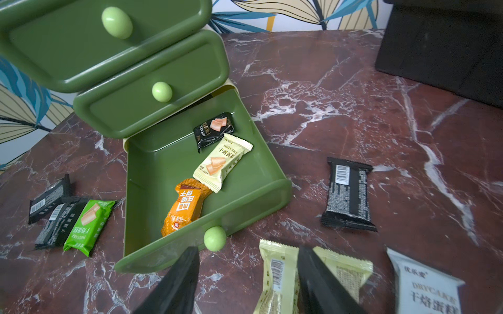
**What is the separation between the fingertips and the pulled-out dark green plastic drawer at (152, 168), in cm?**
27.1

**With a tolerance of 2.5 cm, is the gripper pointed at the pale yellow packet at (222, 162)?**
no

**Could you work out how far sideways the hand has to go to line up with the white packet at (425, 288), in cm? Count left as positive.**
-15.3

**Must the end effector translate rightward to align with the black foil packet at (214, 130)?**
no

**What horizontal-and-vertical displacement aligns the gripper with the cream-yellow crimped snack packet at (277, 274), in cm? Positive means left and down.**
-2.8, 8.8

**is the black barcode packet at (349, 195) more right than the gripper fingers**
yes

**Tell me how far into the scene the black foil packet at (214, 130) sits, measured from the camera. Use cm.**
30.1

**Along the tool's pointing axis, how far past the tip is the pale yellow packet at (222, 162), in cm?**
16.9

